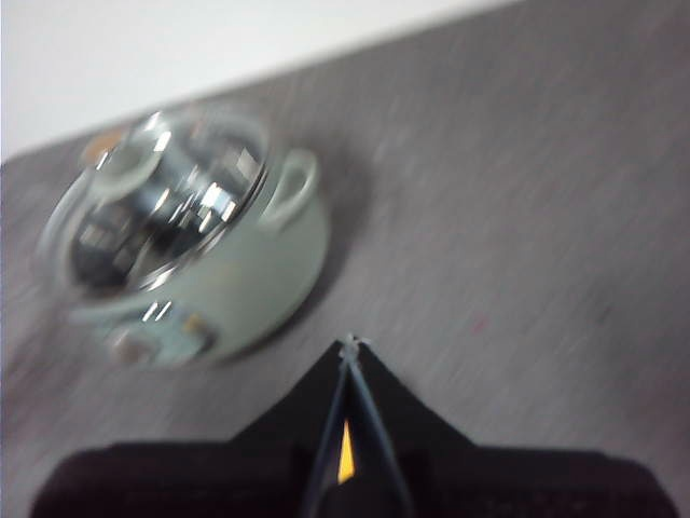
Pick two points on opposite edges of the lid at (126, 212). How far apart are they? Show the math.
Physical size: about 24.5 cm
Endpoints: (45, 272), (252, 120)
Apparent size = sqrt((252 - 45)^2 + (272 - 120)^2) = 257 px
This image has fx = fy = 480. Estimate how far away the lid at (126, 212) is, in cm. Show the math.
Depth = focal length * physical size / apparent size = 480 * 24.5 / 257 = 45.8 cm
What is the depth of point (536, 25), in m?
0.59
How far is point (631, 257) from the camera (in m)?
0.38
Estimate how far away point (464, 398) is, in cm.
36.1
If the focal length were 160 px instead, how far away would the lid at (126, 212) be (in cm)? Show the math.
Depth = focal length * physical size / apparent size = 160 * 24.5 / 257 = 15.3 cm
